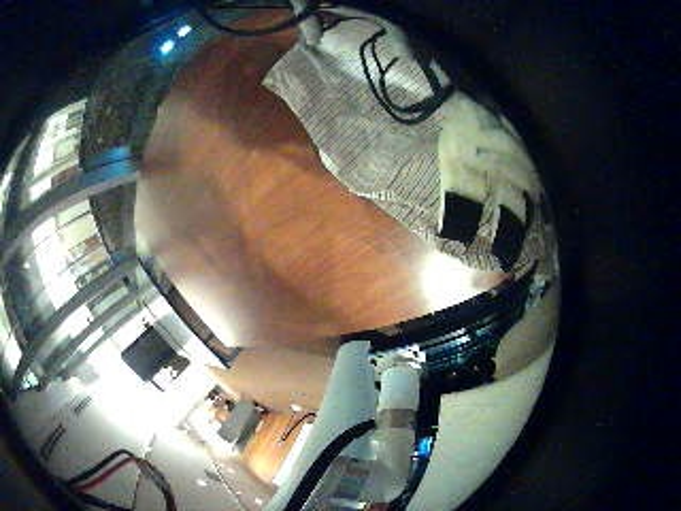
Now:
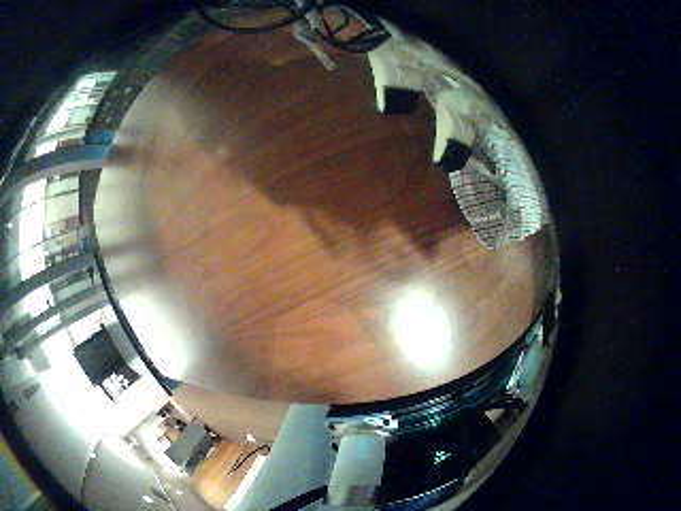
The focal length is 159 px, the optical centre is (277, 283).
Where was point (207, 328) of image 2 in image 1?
[280, 288]
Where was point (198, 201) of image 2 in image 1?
[269, 204]
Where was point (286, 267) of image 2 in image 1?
[333, 238]
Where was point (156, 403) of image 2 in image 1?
[206, 386]
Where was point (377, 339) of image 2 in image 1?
[391, 273]
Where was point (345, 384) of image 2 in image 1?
[377, 308]
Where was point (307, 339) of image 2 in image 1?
[350, 279]
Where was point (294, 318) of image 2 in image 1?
[341, 267]
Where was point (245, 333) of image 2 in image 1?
[310, 283]
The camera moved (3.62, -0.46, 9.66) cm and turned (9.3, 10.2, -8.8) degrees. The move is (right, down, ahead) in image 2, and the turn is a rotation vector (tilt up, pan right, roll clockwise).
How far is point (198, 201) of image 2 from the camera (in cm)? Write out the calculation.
In image 1: (269, 204)
Lens distortion: too large to triangulate
Depth: about 12.5 cm
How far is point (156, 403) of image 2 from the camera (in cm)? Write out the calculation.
In image 1: (206, 386)
Lens distortion: too large to triangulate
Depth: about 441.5 cm
